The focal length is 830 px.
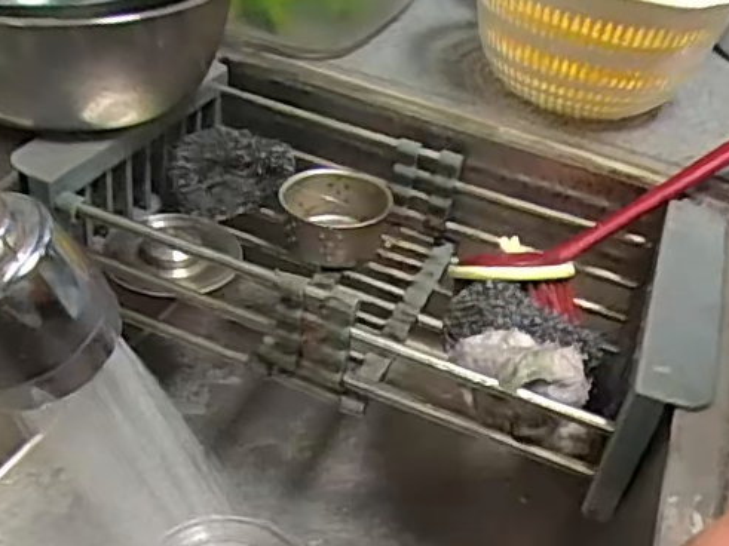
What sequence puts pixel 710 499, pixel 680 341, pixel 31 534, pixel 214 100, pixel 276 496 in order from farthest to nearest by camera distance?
pixel 214 100
pixel 276 496
pixel 31 534
pixel 680 341
pixel 710 499

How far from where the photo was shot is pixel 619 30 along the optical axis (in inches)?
20.58

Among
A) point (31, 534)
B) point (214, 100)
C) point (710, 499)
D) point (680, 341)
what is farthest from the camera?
point (214, 100)

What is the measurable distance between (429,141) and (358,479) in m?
0.234

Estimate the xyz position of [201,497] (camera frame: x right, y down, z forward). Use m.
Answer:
(-0.101, 0.140, 0.516)

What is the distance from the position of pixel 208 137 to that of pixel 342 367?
0.682 ft

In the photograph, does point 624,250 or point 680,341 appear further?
point 624,250

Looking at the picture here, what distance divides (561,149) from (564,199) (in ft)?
0.114

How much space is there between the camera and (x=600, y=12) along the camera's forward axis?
512 millimetres

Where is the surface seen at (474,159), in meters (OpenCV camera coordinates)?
(0.076, -0.079, 0.582)

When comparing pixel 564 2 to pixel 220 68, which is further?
pixel 220 68

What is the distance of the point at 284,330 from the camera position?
0.443 meters

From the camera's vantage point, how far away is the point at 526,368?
1.343 ft

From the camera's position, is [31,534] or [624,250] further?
[624,250]

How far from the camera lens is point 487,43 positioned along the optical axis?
610 mm

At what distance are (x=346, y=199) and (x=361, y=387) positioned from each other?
0.573 ft

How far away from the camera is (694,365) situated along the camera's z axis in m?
0.395

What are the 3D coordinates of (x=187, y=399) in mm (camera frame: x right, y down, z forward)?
(-127, 91, 595)

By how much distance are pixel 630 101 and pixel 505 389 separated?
26.2cm

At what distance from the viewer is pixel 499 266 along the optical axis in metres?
0.495

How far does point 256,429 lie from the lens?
576 mm

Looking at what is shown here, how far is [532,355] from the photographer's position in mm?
414

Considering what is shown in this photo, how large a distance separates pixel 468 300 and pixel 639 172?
0.532ft
